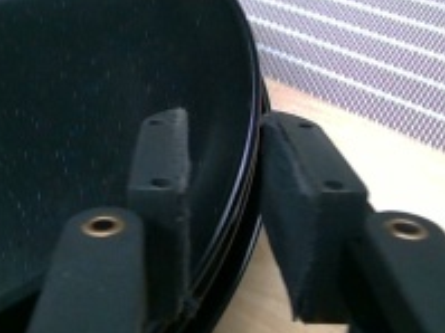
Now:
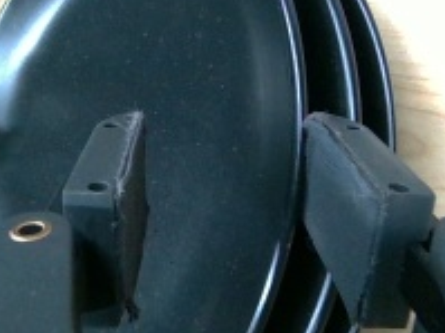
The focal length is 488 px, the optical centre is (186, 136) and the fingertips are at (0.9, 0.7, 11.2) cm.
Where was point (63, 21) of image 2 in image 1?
[8, 3]
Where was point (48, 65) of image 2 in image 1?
out of view
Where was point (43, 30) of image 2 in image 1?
out of view
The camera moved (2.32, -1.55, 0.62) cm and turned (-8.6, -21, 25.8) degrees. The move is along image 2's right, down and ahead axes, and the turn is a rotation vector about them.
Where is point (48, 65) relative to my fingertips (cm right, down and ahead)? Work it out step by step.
Same point in image 1: out of view, so can't triangulate
Depth ≈ 23.9 cm
Right of the camera = (x - centre x) · depth / focal length = (48 - 186) · 23.9 / 488 = -6.8 cm
Down from the camera = (y - centre y) · depth / focal length = (65 - 136) · 23.9 / 488 = -3.5 cm
Offset = (right, down, depth) - fingertips = (-6.8, -3.5, 23.9) - (0.9, 0.7, 11.2) = (-7.7, -4.2, 12.7) cm
Between the fingers? no
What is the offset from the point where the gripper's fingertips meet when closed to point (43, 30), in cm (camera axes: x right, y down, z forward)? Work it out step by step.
Same point in image 1: out of view, so can't triangulate
Depth ≈ 24.3 cm
Right of the camera = (x - centre x) · depth / focal length = (43 - 186) · 24.3 / 488 = -7.1 cm
Down from the camera = (y - centre y) · depth / focal length = (30 - 136) · 24.3 / 488 = -5.3 cm
Offset = (right, down, depth) - fingertips = (-7.1, -5.3, 24.3) - (0.9, 0.7, 11.2) = (-8.0, -6.0, 13.1) cm
Between the fingers? no
